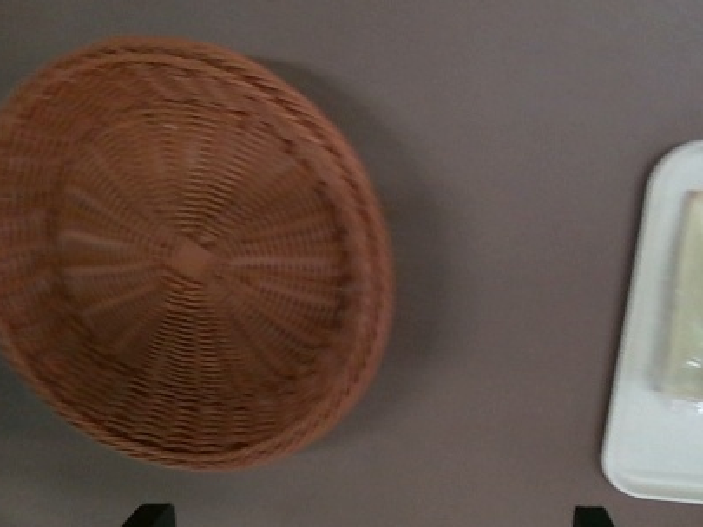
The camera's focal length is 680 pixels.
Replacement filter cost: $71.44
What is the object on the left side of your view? It is a round, reddish-brown wicker basket.
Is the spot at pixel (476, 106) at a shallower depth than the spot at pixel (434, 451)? yes
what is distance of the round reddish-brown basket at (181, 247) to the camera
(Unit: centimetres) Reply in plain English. Relative to the camera, the round reddish-brown basket at (181, 247) sits at a depth of 50.2 cm.
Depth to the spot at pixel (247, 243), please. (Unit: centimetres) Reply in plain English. The depth of the spot at pixel (247, 243) is 49.0 cm.
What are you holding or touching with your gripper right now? Nothing
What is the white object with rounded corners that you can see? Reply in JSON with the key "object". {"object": "tray"}
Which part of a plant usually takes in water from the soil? The roots usually take in water from the soil.
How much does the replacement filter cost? $71.44
